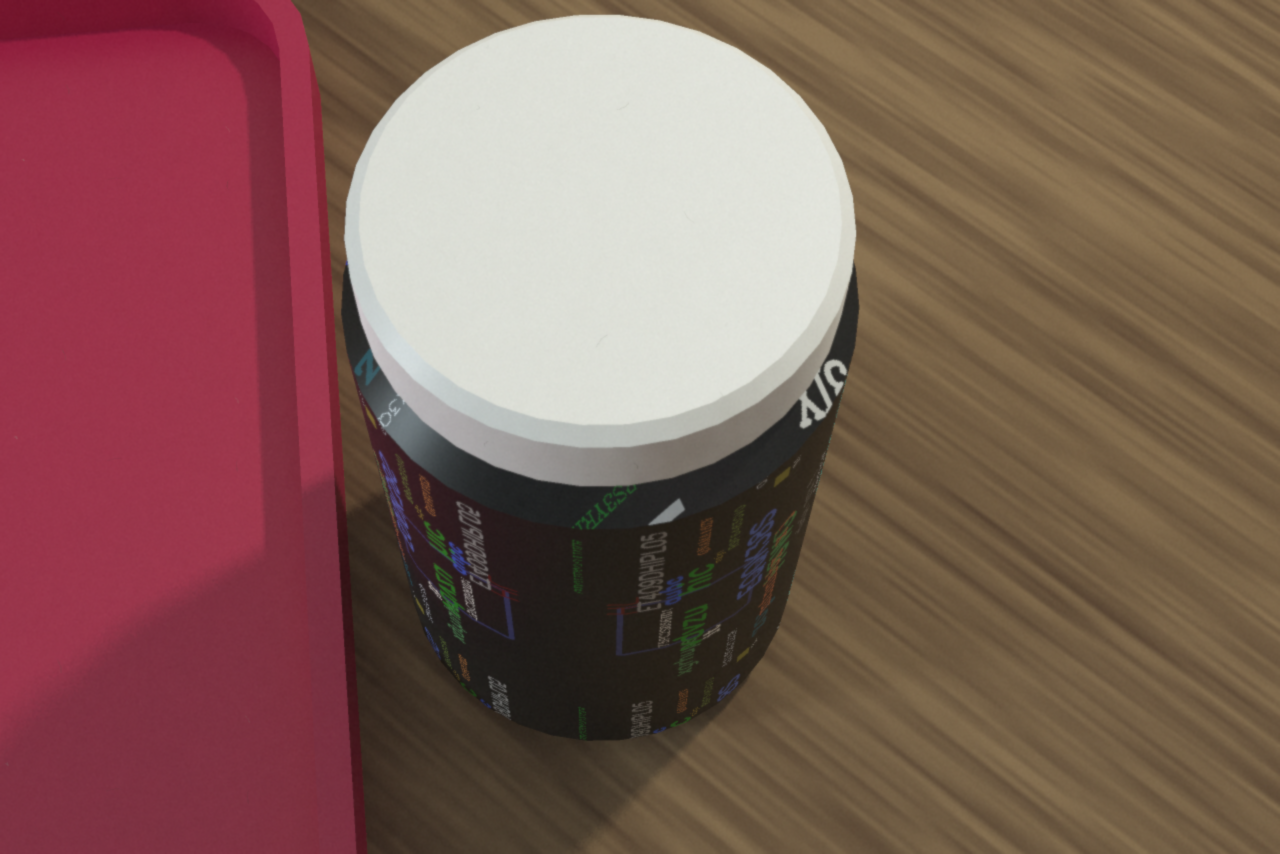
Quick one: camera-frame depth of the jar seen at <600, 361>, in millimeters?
Approximately 212 mm
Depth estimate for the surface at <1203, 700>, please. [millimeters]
Approximately 320 mm
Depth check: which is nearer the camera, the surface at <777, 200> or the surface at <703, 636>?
The surface at <777, 200>
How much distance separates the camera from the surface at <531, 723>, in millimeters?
Approximately 306 mm
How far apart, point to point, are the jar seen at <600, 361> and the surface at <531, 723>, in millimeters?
Approximately 112 mm
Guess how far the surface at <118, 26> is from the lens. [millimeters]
Approximately 376 mm
